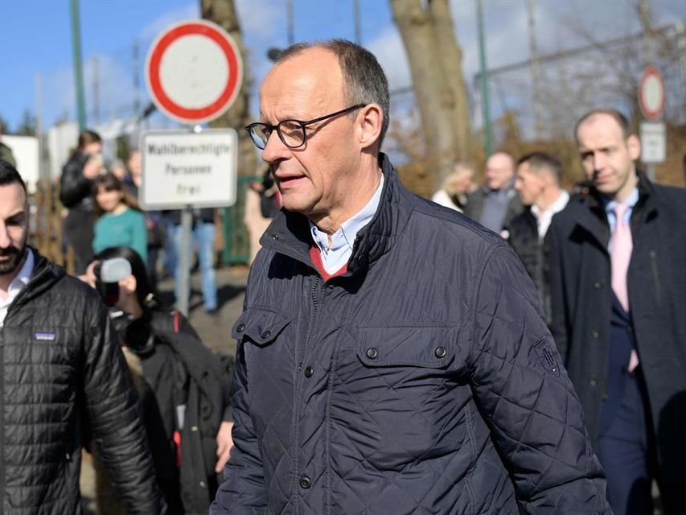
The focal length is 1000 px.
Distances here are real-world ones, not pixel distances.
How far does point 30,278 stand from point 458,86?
1447cm

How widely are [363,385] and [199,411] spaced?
8.16ft

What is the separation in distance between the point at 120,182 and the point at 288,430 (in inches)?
272

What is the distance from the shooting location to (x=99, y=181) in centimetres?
897

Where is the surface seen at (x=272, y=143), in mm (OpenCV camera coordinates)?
(-174, -279, 2455)

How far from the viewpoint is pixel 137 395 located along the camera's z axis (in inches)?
160

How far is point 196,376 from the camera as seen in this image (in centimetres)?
471

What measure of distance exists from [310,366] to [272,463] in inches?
11.6

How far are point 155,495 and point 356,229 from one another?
1965 millimetres

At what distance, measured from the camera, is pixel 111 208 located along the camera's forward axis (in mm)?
8891

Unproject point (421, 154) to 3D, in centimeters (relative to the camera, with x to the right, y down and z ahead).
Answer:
(175, -232, 2255)

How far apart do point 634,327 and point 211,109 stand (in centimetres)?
343

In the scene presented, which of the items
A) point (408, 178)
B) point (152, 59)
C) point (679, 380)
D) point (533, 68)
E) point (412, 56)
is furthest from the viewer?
point (533, 68)

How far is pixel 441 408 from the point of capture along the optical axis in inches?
91.6

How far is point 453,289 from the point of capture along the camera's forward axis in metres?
2.37

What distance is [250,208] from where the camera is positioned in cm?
1192

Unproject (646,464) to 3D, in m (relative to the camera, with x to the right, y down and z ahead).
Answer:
(1.42, 0.97, 4.71)

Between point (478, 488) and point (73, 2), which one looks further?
point (73, 2)

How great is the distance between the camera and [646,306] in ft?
15.1

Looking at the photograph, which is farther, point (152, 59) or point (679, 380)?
point (152, 59)

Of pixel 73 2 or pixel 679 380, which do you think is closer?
pixel 679 380

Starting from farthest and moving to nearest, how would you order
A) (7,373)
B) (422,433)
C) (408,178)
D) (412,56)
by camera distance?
1. (408,178)
2. (412,56)
3. (7,373)
4. (422,433)

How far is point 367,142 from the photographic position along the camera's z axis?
249 centimetres
